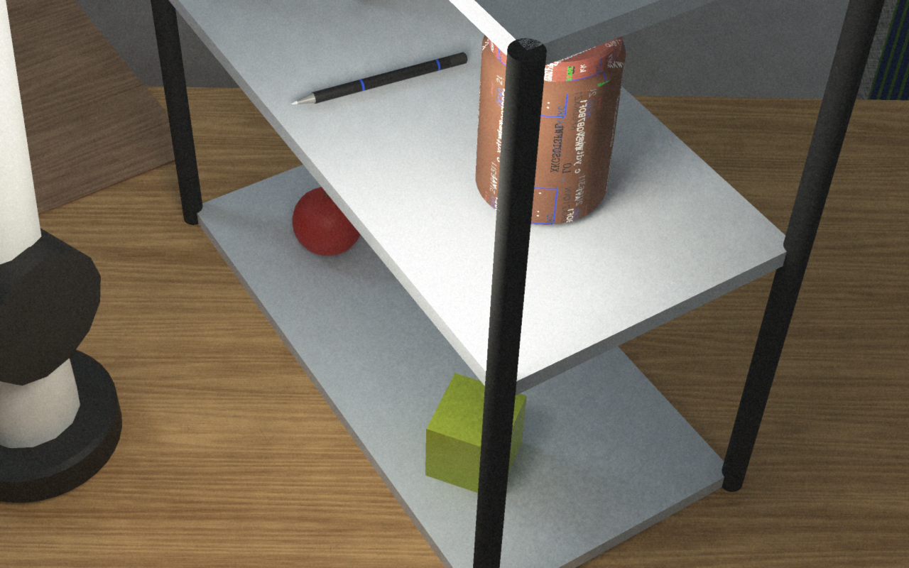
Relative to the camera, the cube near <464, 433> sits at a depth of 1.1 m.
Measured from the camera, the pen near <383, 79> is 1.0 m away.
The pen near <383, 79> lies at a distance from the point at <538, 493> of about 0.3 m.
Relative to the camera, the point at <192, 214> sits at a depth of 1.3 m.
